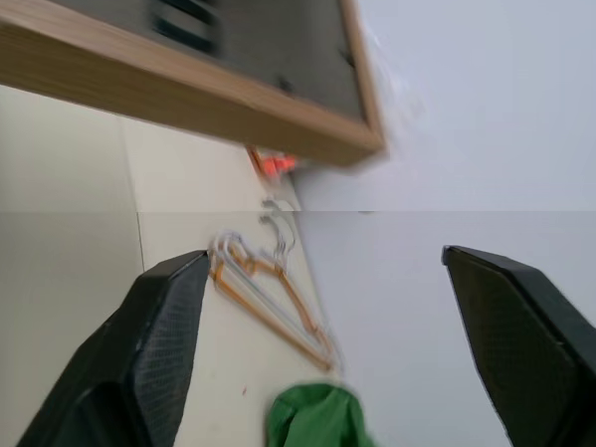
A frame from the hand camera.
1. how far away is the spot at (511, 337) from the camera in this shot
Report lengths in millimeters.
75 mm
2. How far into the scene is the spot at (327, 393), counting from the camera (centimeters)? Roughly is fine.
39 cm
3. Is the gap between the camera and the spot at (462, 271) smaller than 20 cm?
Yes
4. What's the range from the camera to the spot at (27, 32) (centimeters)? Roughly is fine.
7 cm
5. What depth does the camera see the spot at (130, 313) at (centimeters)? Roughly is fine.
7 cm
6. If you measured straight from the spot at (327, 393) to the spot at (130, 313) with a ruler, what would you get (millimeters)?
363 mm
